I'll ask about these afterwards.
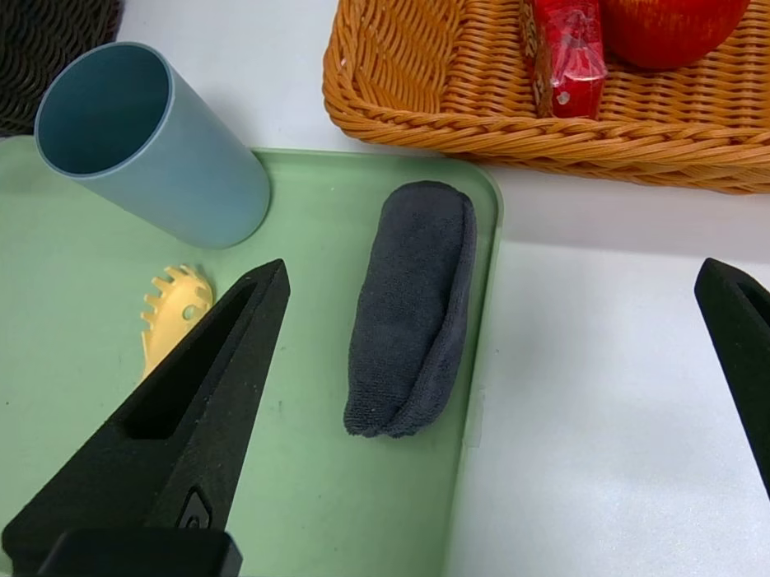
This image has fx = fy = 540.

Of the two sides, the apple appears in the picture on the right.
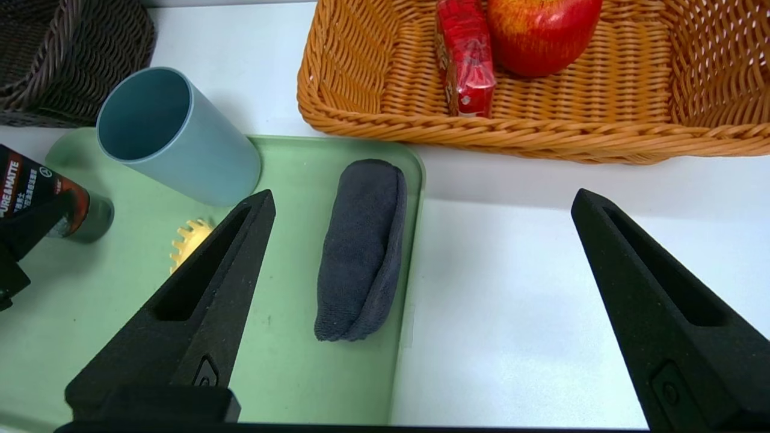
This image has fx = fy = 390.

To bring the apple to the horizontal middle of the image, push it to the left.
